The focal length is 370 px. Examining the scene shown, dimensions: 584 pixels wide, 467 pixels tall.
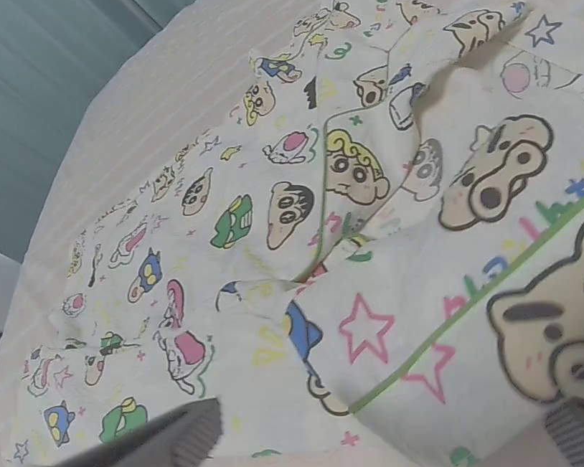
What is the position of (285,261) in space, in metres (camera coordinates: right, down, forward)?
(-0.004, 0.017, 0.227)

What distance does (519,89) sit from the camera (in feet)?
0.594

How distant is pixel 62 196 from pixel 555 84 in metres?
0.941

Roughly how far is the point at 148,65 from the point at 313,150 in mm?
859

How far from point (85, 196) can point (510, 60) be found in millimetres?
702

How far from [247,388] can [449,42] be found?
0.757ft

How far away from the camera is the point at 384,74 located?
0.240 meters

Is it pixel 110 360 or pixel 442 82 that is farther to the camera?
pixel 110 360

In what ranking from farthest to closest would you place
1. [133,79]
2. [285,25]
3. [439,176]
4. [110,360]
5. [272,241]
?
[133,79] > [285,25] > [110,360] > [272,241] > [439,176]

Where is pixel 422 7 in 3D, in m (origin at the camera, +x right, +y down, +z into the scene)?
(0.095, -0.177, 0.247)

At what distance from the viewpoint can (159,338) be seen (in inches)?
10.01

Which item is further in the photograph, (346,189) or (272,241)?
(272,241)

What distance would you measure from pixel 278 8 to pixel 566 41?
0.466m

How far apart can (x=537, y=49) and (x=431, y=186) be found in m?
0.114

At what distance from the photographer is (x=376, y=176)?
0.210m

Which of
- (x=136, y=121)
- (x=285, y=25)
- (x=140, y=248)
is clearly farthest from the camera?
(x=136, y=121)

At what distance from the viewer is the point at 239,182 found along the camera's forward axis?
316mm

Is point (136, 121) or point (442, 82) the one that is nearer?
point (442, 82)

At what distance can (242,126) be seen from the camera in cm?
37.7

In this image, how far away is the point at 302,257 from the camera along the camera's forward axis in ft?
0.707

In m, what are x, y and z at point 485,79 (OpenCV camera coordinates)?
(0.113, -0.093, 0.190)

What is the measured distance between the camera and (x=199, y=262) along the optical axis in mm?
292

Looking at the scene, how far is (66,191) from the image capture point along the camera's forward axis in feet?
2.641
